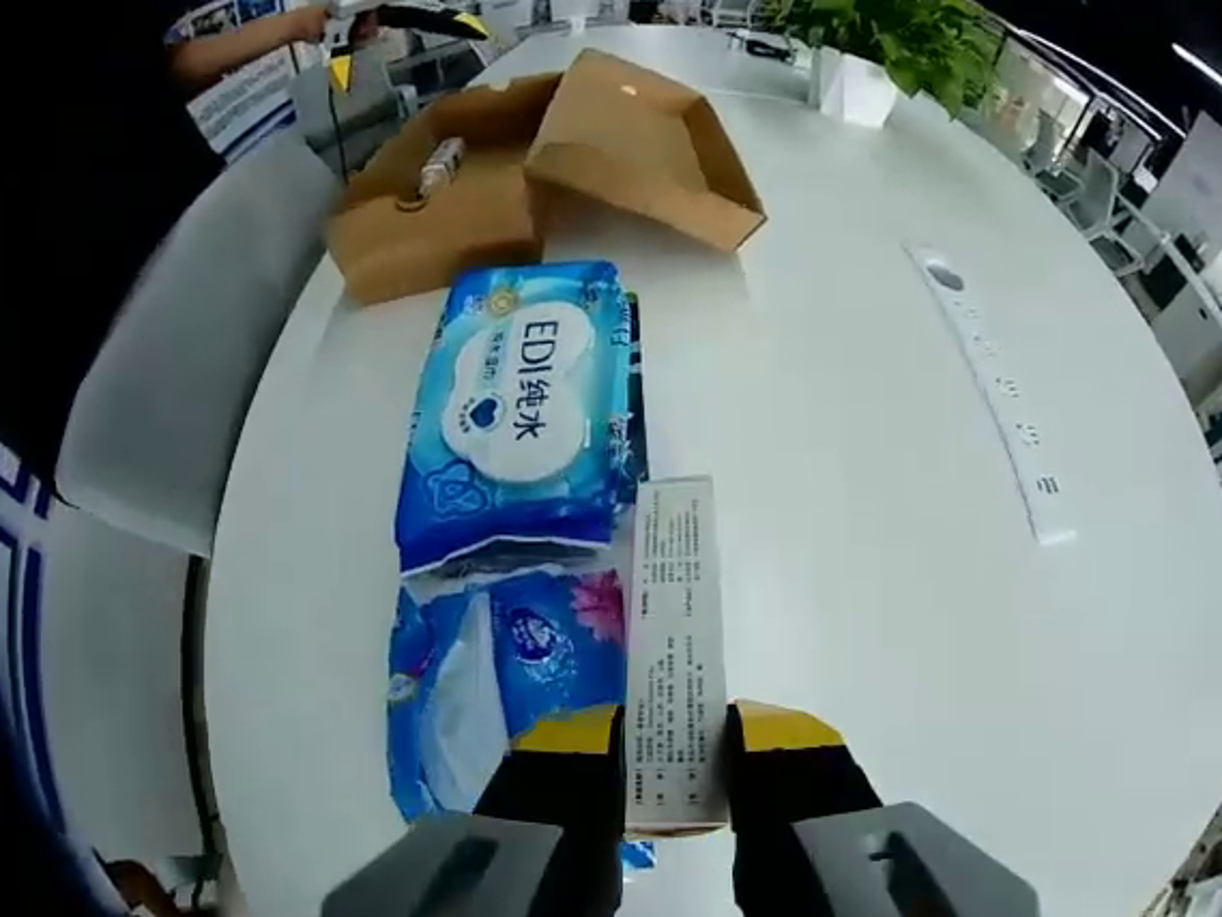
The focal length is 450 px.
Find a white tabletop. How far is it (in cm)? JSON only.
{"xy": [890, 537], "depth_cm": 22.6}
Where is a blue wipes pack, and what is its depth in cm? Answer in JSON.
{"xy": [525, 409], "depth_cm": 20.1}
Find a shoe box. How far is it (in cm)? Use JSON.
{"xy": [535, 155], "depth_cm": 19.0}
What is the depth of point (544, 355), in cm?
21.4
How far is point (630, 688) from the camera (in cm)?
11.4
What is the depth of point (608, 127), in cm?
28.3
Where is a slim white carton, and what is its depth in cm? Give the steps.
Location: (677, 645)
Edge pixels: (630, 657), (722, 657)
Span in pixels = 722 - 630 = 92 px
Real span ≈ 2.5 cm
Distance = focal length × real span / span in pixels = 450 × 2.5 / 92 = 12.2 cm
